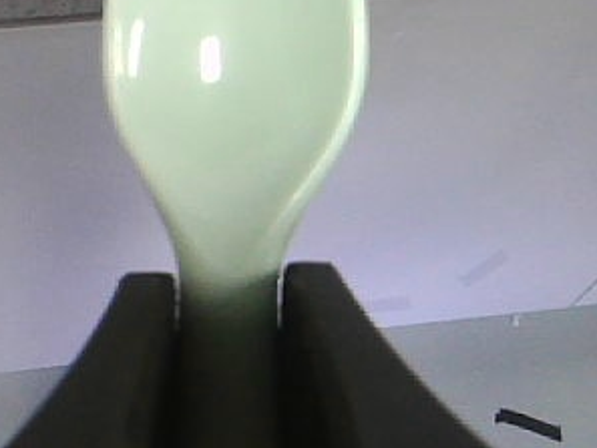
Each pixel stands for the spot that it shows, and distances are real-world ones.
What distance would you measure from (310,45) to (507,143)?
659 millimetres

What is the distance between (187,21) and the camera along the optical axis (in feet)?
0.398

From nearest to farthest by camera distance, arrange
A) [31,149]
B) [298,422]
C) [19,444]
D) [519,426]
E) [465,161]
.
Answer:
[19,444], [298,422], [31,149], [465,161], [519,426]

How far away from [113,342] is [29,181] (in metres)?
0.615

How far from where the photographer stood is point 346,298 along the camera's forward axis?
0.110m

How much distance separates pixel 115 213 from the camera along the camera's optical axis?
0.760 metres

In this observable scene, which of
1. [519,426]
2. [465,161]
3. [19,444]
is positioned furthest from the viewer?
[519,426]

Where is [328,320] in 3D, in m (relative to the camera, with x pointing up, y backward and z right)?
(-0.010, -0.104, 0.003)

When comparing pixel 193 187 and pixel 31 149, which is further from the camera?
pixel 31 149

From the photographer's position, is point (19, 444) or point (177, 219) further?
point (177, 219)

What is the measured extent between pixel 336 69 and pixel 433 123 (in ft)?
1.964

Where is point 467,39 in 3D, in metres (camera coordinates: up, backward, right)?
(0.114, -0.609, 0.104)

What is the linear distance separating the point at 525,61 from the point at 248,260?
0.560 meters

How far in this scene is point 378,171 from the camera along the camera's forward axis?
0.770m

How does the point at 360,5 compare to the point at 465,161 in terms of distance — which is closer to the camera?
the point at 360,5

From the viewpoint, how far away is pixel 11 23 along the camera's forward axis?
1.678 ft

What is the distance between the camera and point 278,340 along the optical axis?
115 millimetres

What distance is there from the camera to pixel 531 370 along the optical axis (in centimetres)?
132.2

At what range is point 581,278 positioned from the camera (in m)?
1.125

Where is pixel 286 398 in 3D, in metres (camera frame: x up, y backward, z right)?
(-0.019, -0.111, -0.002)

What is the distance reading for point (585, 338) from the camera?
134.9 centimetres

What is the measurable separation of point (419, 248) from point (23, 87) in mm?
480

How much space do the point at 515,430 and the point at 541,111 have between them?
665mm
